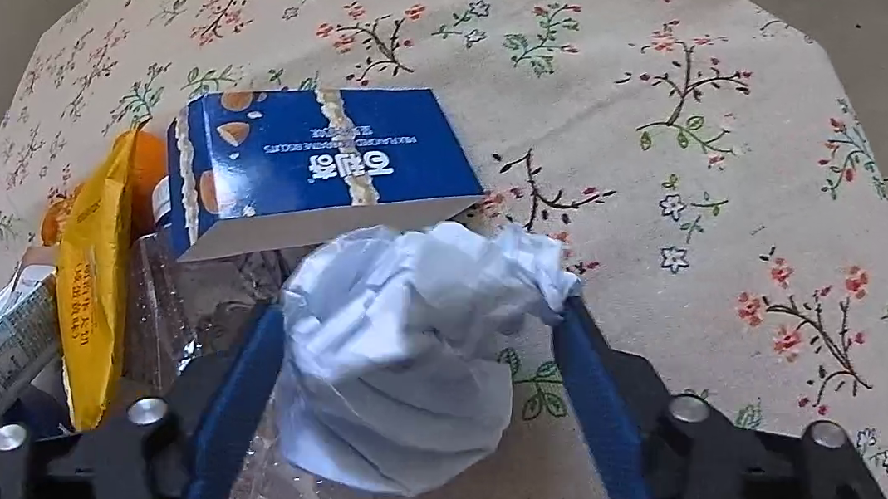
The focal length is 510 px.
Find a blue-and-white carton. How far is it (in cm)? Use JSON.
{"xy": [269, 170], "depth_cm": 15.5}
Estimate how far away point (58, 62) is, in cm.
34.6
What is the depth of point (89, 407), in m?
0.133
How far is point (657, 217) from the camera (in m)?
0.159
